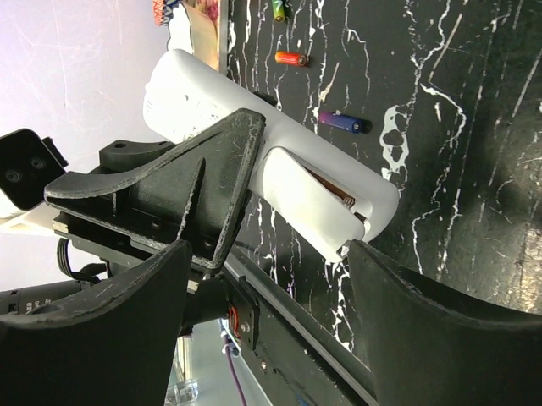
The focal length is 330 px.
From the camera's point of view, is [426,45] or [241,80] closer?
[426,45]

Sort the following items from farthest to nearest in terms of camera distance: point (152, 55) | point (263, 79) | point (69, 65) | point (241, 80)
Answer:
point (152, 55) → point (69, 65) → point (241, 80) → point (263, 79)

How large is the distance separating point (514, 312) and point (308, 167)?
10.6 cm

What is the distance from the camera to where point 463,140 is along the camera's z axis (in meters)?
0.181

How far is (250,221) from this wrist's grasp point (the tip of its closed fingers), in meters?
0.295

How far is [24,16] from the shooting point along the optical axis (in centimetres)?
54.0

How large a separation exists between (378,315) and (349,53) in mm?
211

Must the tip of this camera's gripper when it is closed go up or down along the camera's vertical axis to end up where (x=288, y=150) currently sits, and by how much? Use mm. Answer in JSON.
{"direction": "up", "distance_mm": 46}

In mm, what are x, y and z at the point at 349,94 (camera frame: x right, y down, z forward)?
(58, -87, 257)

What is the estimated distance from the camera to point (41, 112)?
58.5 centimetres

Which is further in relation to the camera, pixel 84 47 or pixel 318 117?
pixel 84 47

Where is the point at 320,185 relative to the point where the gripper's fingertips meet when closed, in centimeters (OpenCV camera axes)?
(2.4, -2.9, 0.9)

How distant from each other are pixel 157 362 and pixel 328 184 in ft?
0.348

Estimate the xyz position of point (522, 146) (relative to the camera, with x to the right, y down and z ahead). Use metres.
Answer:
(0.118, -0.029, 0.156)

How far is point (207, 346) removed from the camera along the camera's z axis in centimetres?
68.3

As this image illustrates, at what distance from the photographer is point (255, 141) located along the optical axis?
6.01 inches

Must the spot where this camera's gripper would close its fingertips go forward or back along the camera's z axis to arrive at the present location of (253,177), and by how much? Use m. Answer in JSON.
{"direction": "forward", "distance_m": 0.019}

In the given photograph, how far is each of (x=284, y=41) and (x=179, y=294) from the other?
288mm

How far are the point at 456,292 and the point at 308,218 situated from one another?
82mm

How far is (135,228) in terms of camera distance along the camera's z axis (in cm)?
17.4

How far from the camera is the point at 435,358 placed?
0.232 ft

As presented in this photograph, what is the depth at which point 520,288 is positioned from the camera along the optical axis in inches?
6.38

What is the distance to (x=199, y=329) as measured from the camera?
72.2 cm

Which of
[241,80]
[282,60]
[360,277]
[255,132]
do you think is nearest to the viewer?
[360,277]

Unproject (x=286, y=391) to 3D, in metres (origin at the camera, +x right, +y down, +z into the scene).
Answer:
(0.014, 0.214, 0.381)

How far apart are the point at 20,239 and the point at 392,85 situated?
72.9 centimetres
